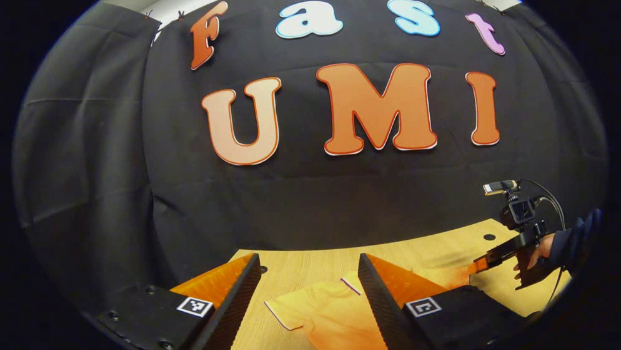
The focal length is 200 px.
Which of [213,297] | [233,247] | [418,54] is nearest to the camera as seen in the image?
[213,297]

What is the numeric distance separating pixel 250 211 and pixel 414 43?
0.909 metres

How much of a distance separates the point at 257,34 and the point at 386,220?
0.897 m

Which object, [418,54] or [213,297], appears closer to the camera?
[213,297]

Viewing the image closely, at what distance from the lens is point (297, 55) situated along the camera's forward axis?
553 mm

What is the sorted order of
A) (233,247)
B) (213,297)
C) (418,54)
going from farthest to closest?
(233,247), (418,54), (213,297)

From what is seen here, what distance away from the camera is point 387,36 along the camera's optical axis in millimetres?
495

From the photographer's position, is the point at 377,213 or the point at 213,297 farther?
the point at 377,213

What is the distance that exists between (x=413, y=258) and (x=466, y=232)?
25.8cm

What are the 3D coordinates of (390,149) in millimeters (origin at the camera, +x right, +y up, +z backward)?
(254, 91, -590)

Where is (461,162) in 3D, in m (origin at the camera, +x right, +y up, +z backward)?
(0.517, 0.046, -0.542)

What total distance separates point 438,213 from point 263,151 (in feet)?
2.124

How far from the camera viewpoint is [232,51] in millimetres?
572

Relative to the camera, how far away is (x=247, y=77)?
59.1 centimetres

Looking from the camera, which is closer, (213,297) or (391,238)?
(213,297)

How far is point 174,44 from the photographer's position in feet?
1.875

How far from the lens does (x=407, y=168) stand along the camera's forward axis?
1.959 ft

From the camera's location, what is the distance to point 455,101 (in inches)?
20.08

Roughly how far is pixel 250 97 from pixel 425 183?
67.3 centimetres

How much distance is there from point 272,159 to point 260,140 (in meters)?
0.080

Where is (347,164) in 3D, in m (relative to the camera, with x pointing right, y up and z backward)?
(0.115, 0.036, -0.621)

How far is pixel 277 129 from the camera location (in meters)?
0.611

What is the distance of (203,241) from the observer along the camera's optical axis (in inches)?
26.49
